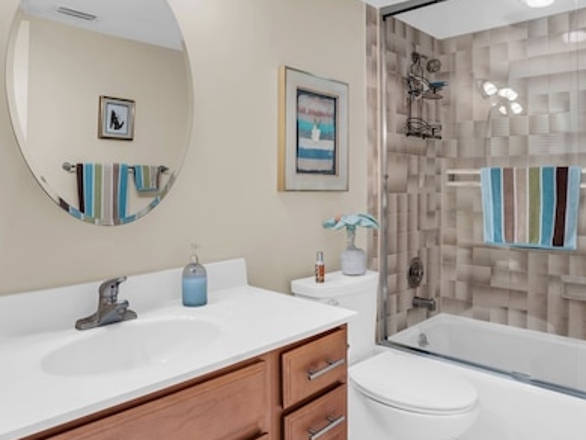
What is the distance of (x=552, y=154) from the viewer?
210 cm

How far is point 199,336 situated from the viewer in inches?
57.3

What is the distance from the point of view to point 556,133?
2097mm

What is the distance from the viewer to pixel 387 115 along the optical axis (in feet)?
8.48

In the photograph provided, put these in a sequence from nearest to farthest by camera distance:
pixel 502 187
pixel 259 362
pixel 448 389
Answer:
pixel 259 362 < pixel 448 389 < pixel 502 187

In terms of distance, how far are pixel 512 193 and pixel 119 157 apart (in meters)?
1.78

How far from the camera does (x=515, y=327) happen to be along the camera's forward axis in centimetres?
242

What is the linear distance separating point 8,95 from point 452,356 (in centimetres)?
223

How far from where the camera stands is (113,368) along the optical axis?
4.59ft

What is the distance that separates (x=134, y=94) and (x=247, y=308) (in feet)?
2.65

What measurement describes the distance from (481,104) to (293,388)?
1.81 meters

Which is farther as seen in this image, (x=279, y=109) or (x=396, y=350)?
(x=396, y=350)

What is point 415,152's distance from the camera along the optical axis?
2603 mm

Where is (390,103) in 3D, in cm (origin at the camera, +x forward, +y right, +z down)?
(258, 58, -68)

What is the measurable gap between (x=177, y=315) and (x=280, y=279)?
2.19 feet

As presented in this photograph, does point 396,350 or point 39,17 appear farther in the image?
point 396,350

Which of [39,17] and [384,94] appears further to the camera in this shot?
[384,94]

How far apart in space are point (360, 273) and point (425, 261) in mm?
644

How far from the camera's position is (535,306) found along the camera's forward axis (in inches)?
95.1

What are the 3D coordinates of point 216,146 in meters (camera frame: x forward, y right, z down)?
(1.82, -0.29, -0.29)

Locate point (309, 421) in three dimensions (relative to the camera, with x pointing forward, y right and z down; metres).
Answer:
(1.35, 0.05, 0.57)

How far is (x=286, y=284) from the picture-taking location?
2129mm

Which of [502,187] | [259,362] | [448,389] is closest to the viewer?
[259,362]
